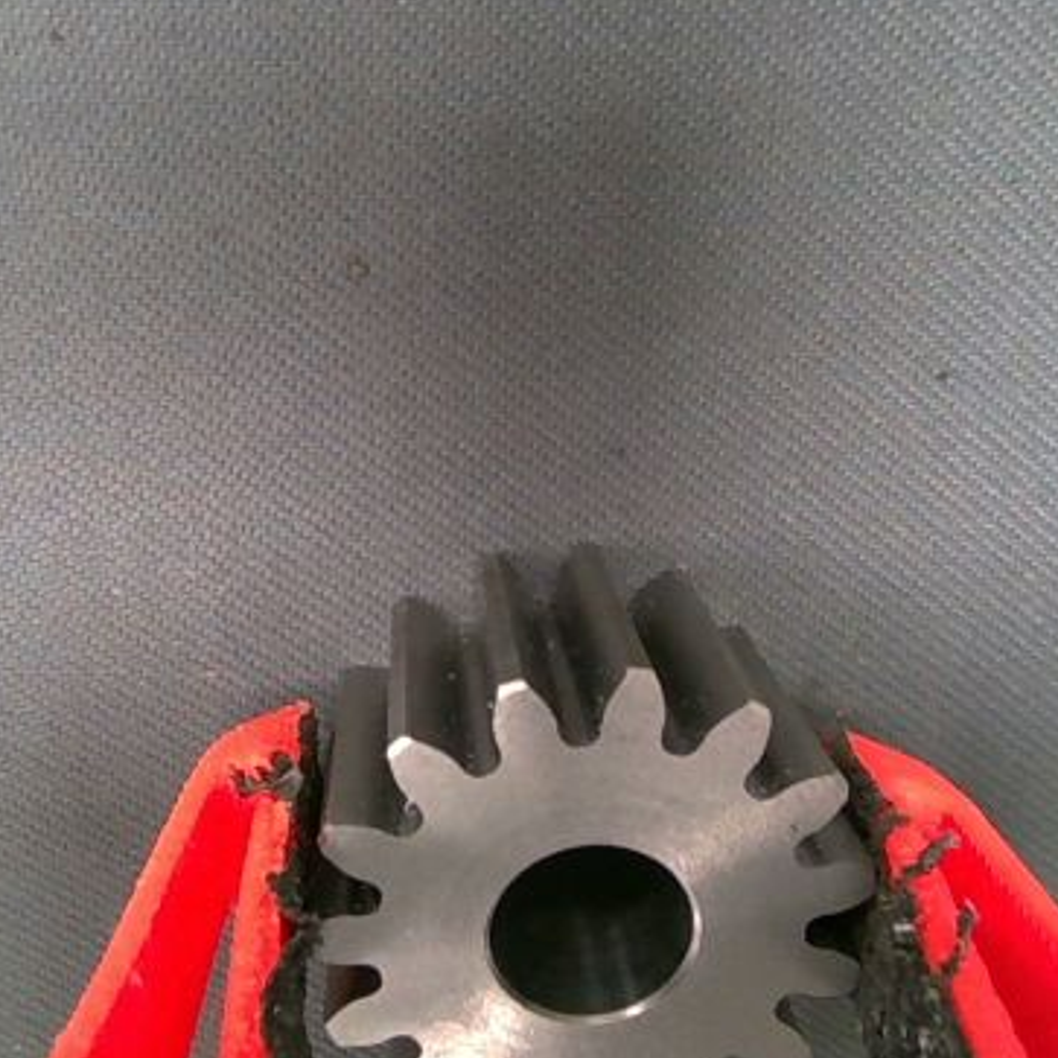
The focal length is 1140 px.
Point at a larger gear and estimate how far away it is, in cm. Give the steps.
Location: (587, 802)
Edges: (331, 858), (858, 843)
Apparent size = sqrt((858 - 331)**2 + (858 - 843)**2) = 527 px
Physical size ~ 3.8 cm
Depth = focal length * physical size / apparent size = 1140 * 3.8 / 527 = 8.2 cm
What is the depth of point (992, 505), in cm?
10.3
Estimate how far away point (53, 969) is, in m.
0.11
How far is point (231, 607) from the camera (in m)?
0.10
